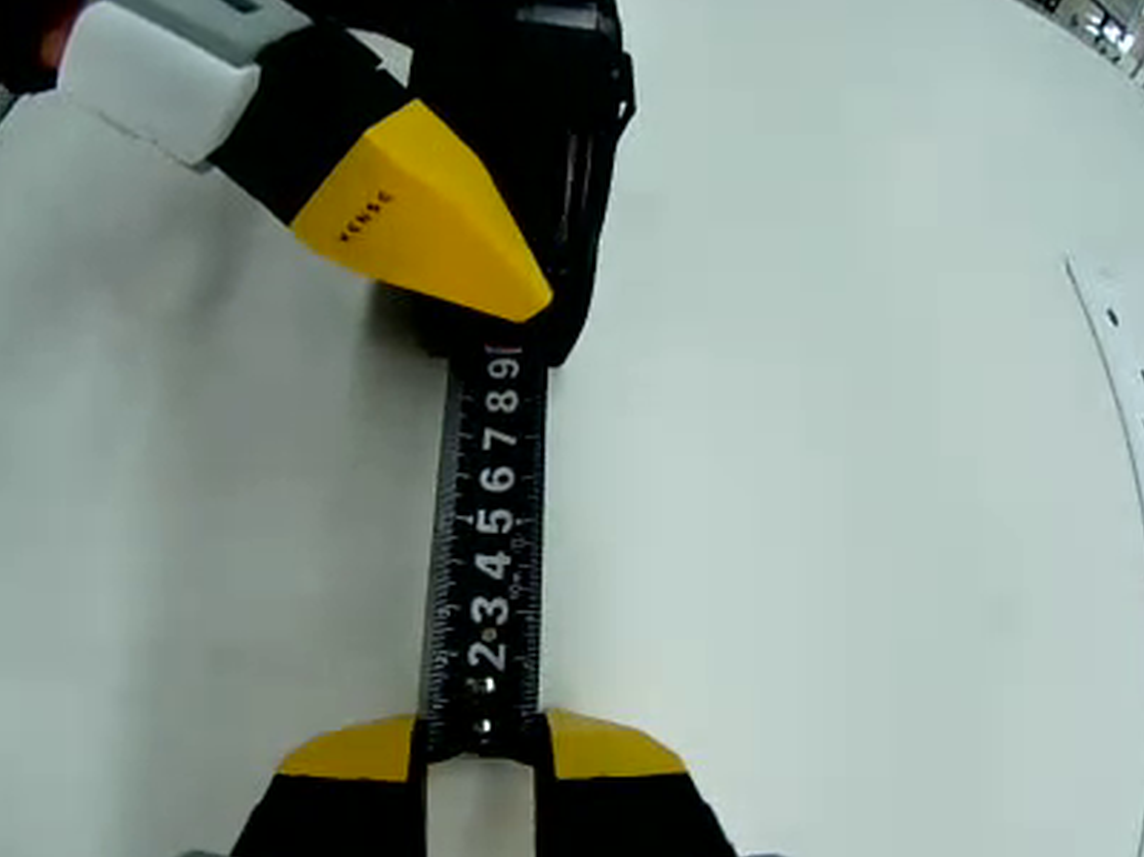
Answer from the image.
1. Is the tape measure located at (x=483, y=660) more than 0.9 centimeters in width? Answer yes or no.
yes
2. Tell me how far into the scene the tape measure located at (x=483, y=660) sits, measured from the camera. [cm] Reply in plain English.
I'd estimate 11.5 centimeters.
